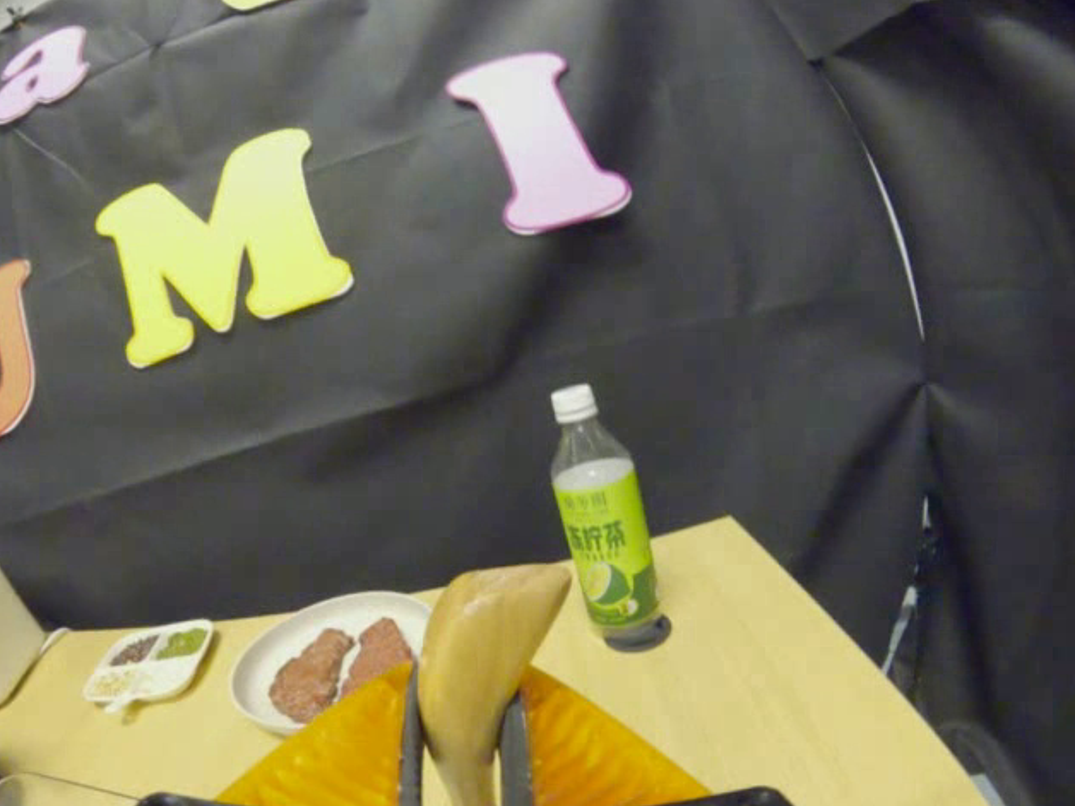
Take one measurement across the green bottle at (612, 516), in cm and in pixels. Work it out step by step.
Real size: about 6.3 cm
Edge pixels: (562, 526), (644, 510)
Size in the image = sqrt((644 - 562)^2 + (526 - 510)^2) = 84 px
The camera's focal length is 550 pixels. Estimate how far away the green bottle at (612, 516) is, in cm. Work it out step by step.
Depth = focal length * real size / size in the image = 550 * 6.3 / 84 = 41.2 cm
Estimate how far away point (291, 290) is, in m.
0.676
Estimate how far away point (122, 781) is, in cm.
32.4
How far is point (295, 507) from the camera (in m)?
0.745
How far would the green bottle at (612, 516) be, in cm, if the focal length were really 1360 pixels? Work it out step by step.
Depth = focal length * real size / size in the image = 1360 * 6.3 / 84 = 102.0 cm
